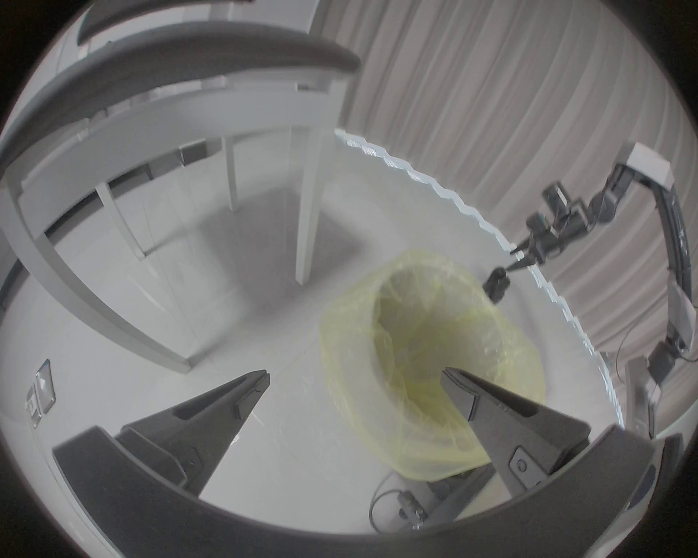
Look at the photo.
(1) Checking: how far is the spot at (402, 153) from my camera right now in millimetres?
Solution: That's 1198 mm.
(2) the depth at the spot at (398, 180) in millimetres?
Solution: 1057 mm.
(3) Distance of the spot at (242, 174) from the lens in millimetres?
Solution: Close to 689 mm.
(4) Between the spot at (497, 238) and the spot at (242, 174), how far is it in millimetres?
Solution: Estimated: 1541 mm.
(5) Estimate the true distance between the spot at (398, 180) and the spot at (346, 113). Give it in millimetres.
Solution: It's about 843 mm.
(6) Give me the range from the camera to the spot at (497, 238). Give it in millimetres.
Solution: Depth: 1067 mm.
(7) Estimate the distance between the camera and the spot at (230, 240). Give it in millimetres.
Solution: The depth is 483 mm.
